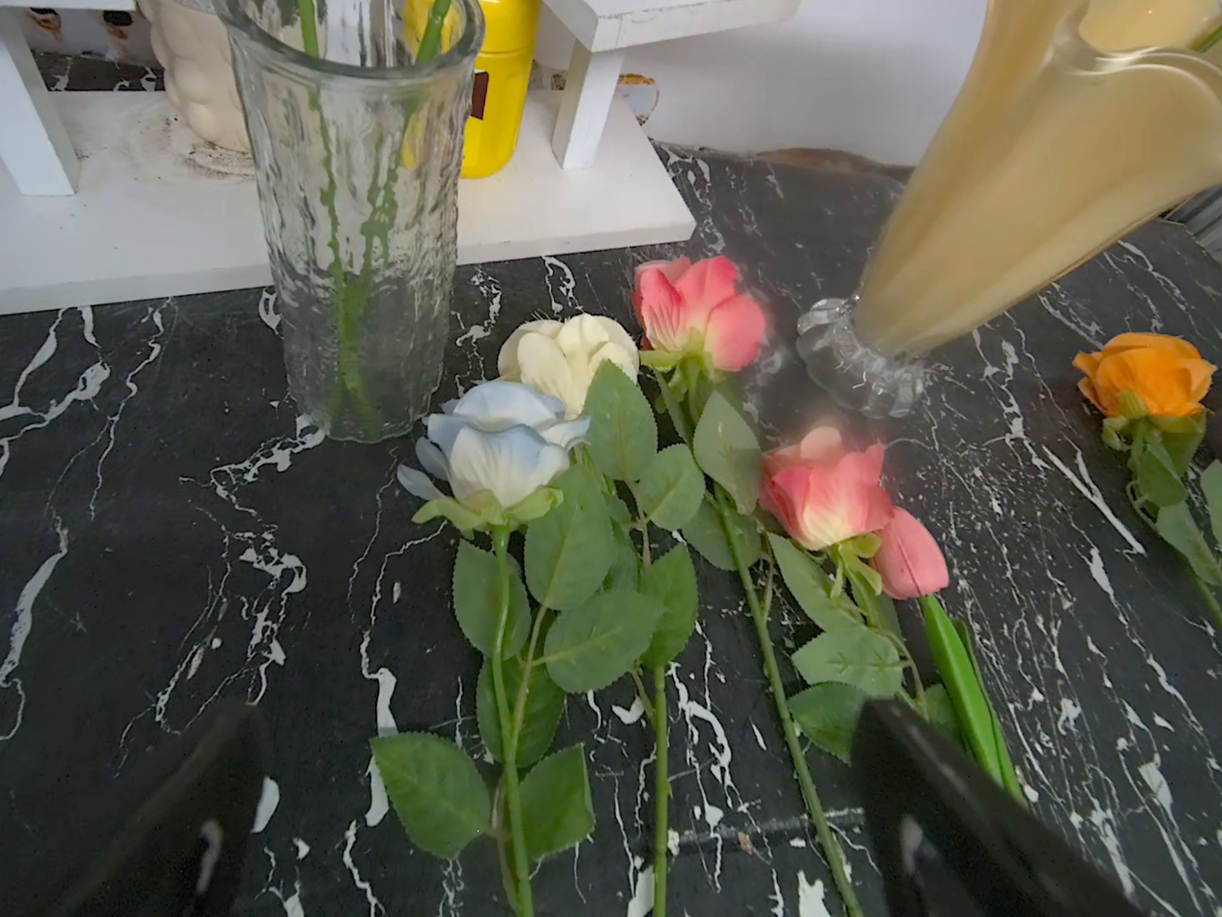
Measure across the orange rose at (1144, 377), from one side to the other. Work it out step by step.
Real size ≈ 5.3 cm
Opposite edges: (1144, 334), (1144, 415)
Size in pixels = 415 − 334 = 81 px
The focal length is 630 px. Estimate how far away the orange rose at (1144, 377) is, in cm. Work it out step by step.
Depth = focal length × real size / size in pixels = 630 × 5.3 / 81 = 41.2 cm
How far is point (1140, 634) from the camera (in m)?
0.37
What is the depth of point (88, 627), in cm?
25.2
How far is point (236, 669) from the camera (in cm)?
25.8
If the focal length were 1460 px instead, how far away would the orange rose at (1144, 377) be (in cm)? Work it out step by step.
Depth = focal length × real size / size in pixels = 1460 × 5.3 / 81 = 95.5 cm
